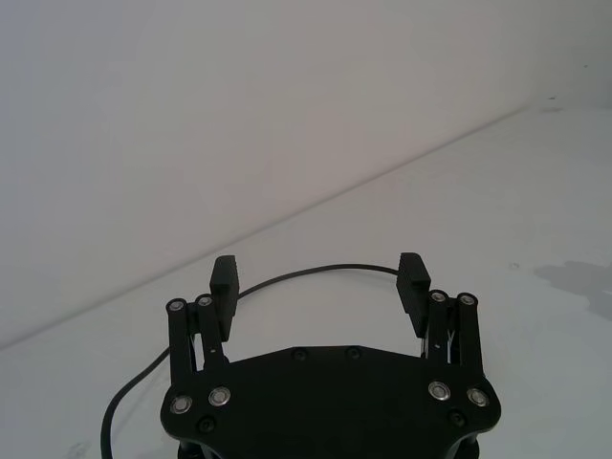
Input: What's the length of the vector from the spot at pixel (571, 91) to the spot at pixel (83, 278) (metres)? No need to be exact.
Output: 0.94 m
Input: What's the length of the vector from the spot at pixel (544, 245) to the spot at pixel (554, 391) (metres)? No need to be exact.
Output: 0.17 m
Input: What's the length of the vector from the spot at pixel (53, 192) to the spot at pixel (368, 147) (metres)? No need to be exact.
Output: 0.42 m
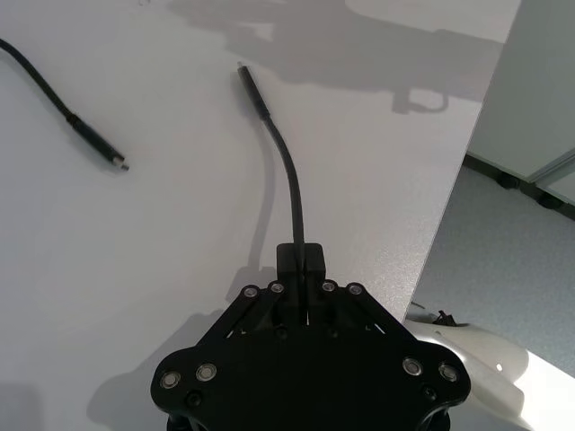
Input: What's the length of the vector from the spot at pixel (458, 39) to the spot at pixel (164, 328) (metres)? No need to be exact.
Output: 0.28 m
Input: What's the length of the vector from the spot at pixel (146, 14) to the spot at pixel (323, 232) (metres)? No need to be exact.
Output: 0.19 m
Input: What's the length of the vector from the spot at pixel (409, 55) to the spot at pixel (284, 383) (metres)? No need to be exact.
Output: 0.24 m
